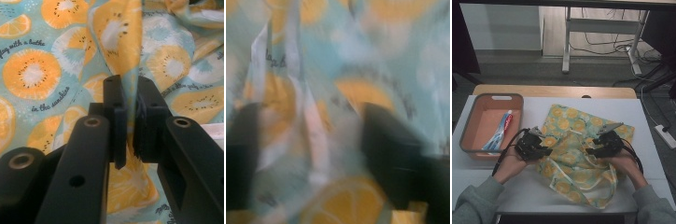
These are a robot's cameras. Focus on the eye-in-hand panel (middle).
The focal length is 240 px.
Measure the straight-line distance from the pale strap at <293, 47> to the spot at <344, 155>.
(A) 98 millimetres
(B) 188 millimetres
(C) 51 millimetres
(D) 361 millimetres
(C)
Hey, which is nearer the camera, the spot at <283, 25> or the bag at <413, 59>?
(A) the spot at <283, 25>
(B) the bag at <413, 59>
(A)
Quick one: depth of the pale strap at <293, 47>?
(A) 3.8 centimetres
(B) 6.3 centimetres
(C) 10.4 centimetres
(C)
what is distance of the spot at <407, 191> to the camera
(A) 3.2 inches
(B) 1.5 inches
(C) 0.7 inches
(A)
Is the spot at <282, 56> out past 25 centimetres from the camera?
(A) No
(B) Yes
(A)
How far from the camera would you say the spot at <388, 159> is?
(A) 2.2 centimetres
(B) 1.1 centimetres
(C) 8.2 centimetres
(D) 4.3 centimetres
(C)
